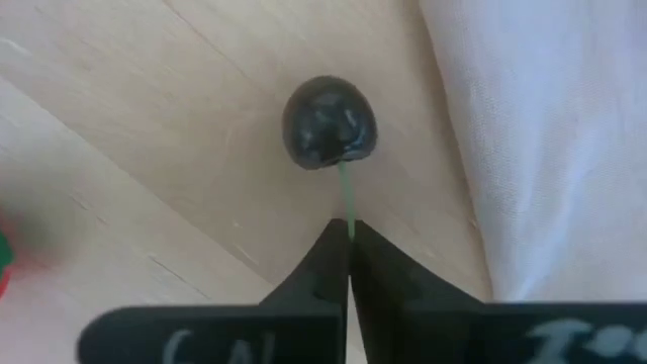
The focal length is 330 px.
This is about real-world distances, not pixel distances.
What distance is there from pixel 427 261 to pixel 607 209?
0.059 metres

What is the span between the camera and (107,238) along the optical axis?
0.102 meters

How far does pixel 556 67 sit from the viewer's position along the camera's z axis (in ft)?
0.303

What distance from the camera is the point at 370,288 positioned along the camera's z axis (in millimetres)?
76

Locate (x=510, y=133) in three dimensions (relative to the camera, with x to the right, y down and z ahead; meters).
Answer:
(0.053, -0.014, 0.095)

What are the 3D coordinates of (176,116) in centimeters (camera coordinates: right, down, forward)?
(-4.4, -1.9, 9.6)

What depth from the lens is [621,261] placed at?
0.358ft

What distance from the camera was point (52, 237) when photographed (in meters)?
0.101

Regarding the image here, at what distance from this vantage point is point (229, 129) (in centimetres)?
9.8

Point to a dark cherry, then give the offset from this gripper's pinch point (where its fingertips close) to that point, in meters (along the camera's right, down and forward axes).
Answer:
(329, 122), offset (-0.010, -0.034, -0.024)

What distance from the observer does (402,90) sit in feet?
0.323

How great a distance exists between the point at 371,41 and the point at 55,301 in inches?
5.06

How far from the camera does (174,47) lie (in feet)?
0.301

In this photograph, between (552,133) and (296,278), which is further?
(552,133)

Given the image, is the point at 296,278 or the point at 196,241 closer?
the point at 296,278

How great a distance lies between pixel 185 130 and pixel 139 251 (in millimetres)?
42

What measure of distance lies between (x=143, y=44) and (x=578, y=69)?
123 mm

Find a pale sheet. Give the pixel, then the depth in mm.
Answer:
(566, 131), 97 mm
